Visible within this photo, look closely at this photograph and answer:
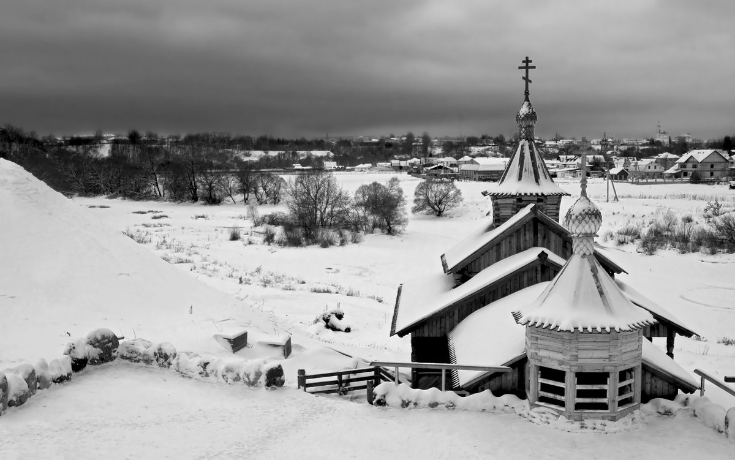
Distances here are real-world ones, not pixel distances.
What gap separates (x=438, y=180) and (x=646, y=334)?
49.3 meters

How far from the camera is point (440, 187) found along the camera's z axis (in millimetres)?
57469

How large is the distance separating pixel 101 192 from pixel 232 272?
182 ft

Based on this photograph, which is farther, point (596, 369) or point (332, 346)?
point (332, 346)

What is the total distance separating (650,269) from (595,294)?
27.7 meters

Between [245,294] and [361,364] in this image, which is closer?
[361,364]

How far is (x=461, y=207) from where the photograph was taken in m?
58.9

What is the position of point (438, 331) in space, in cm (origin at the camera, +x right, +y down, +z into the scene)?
(192, 274, 1399)

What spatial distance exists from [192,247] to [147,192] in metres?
40.5

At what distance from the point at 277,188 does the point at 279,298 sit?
141 feet

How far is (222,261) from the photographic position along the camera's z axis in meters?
34.5

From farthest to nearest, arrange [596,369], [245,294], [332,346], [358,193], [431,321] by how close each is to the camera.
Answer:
[358,193] → [245,294] → [332,346] → [431,321] → [596,369]

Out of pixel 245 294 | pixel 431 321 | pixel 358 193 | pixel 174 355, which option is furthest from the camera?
pixel 358 193

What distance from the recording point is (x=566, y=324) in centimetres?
941

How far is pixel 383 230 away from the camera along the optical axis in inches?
1914

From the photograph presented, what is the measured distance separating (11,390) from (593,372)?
10.7 meters

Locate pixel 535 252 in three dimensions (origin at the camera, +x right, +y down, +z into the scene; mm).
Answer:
(4561, 598, 14109)

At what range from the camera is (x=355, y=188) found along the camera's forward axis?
7788cm

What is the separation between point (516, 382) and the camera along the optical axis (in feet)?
35.7

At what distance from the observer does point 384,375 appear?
45.5ft

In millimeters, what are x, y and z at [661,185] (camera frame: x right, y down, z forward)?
(42000, -6307, 74375)

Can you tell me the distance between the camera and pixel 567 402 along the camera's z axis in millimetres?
9672

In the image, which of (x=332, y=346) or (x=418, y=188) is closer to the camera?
(x=332, y=346)
